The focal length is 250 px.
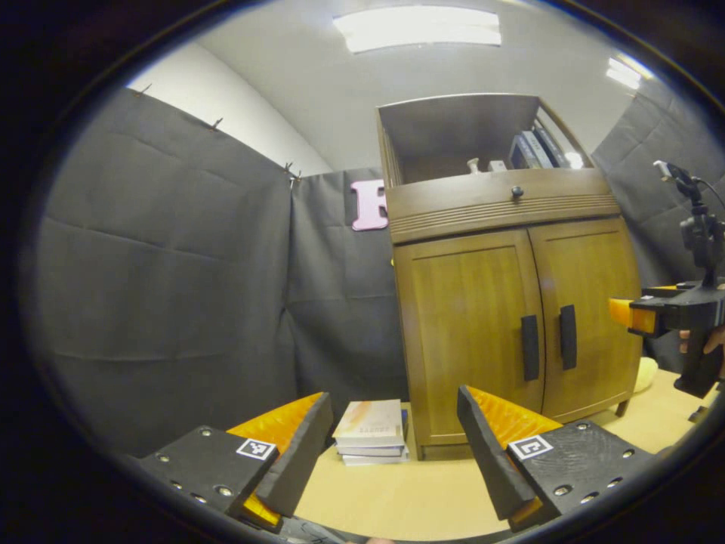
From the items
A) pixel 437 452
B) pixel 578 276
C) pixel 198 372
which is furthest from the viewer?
pixel 198 372

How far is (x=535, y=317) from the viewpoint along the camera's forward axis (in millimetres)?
360

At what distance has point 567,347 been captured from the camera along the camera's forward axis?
31.6cm

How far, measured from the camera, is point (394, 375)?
0.984 m

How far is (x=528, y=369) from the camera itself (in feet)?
1.129

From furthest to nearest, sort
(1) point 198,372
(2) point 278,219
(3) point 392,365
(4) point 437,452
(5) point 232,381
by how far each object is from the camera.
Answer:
(2) point 278,219 > (3) point 392,365 > (5) point 232,381 > (1) point 198,372 > (4) point 437,452

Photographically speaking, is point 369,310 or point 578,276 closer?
point 578,276

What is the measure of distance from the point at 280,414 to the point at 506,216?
1.726ft

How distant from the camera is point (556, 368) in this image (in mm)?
335

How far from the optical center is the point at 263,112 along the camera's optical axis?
1.568 meters

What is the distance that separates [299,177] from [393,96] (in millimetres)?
1419

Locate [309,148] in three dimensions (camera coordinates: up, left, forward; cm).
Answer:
(154.1, 63.0, 231.6)

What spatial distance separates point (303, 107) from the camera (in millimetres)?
1818

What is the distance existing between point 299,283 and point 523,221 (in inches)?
39.09

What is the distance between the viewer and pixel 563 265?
0.371 m

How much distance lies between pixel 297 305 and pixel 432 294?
0.810m

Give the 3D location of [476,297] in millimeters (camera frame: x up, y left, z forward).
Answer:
(-56, -221, 433)

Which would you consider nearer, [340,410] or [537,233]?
[537,233]

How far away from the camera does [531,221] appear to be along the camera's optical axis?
40.9 centimetres

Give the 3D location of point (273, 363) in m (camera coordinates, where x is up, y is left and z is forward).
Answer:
(-0.421, 0.378, 0.892)

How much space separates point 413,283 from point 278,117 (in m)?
2.373

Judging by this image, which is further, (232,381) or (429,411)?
(232,381)

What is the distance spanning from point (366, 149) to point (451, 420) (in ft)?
9.738
